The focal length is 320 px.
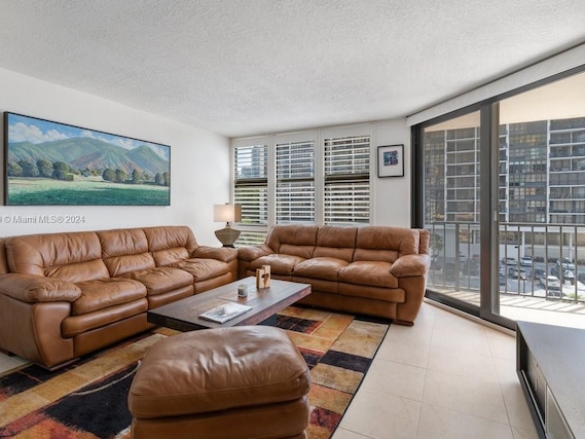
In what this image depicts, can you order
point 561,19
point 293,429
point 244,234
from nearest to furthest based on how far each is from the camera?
point 293,429, point 561,19, point 244,234

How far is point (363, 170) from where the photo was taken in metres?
4.79

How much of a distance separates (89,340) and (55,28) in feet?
7.34

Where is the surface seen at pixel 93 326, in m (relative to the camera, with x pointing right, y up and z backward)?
(-1.51, -0.81, -2.40)

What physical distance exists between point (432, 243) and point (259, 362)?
3.46 meters

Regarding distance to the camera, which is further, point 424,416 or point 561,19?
point 561,19

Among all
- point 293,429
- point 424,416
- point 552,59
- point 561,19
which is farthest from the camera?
point 552,59

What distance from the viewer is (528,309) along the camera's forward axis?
11.6ft

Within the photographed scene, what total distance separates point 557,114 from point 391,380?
315 centimetres

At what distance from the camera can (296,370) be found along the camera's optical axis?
1.37 meters

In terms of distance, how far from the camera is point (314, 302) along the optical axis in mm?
3668

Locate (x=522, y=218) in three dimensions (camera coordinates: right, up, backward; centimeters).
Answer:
(234, 1, -335)

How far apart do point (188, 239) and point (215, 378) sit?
10.6 feet

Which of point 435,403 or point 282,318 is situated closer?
point 435,403

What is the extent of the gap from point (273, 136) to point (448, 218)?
116 inches

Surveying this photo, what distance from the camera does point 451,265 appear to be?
13.0 ft

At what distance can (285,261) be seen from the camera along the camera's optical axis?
3.92 metres

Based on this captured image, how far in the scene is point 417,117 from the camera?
420 centimetres

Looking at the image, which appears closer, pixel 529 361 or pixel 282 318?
pixel 529 361

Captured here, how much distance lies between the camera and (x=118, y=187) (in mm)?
3731

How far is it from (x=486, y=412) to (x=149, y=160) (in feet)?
13.6

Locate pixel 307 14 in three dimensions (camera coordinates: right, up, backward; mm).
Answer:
(96, 1295, -2043)

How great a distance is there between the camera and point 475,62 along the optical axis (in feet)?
9.05
